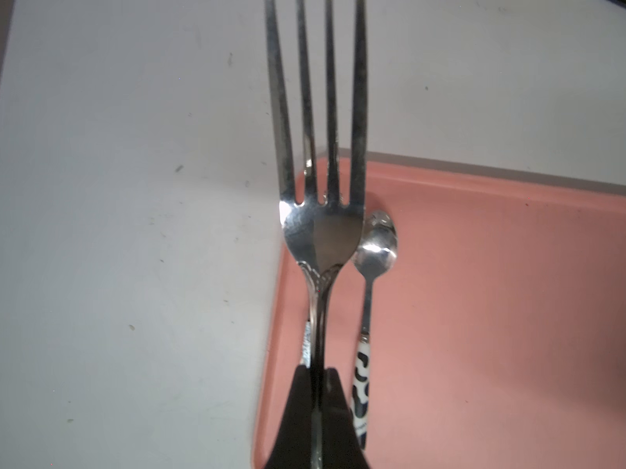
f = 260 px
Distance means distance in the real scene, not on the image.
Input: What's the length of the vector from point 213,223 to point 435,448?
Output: Point 435,448 lies at a distance from point 213,223 of about 25.7 cm.
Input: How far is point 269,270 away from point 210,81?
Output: A string stretched from point 269,270 to point 210,81 would measure 17.2 cm.
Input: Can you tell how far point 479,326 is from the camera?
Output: The estimated depth of point 479,326 from the camera is 21.0 cm.
